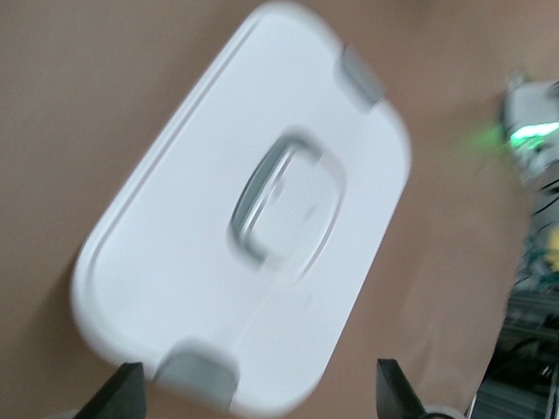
Q1. Range to the spot at pixel x=58, y=357?
[1] 22 cm [2] 37 cm
A1. [2]

Q2. between the spot at pixel x=554, y=94 and the spot at pixel x=246, y=392 which is further from camera
[1] the spot at pixel x=246, y=392 [2] the spot at pixel x=554, y=94
A2. [2]

Q3. which of the spot at pixel x=374, y=416 and the spot at pixel x=297, y=67 does the camera see from farther away
[1] the spot at pixel x=297, y=67 [2] the spot at pixel x=374, y=416
A3. [2]

Q4. I want to know how far the spot at pixel x=207, y=162 is from the camera.
[1] 66 cm [2] 31 cm
A4. [2]

Q5. Is the spot at pixel x=532, y=169 at less than 50 cm from the camera?
[1] Yes [2] No
A5. [2]

Q6. Please estimate how far the spot at pixel x=58, y=357 lies from the spot at pixel x=532, y=169.
[1] 105 cm [2] 62 cm
A6. [1]

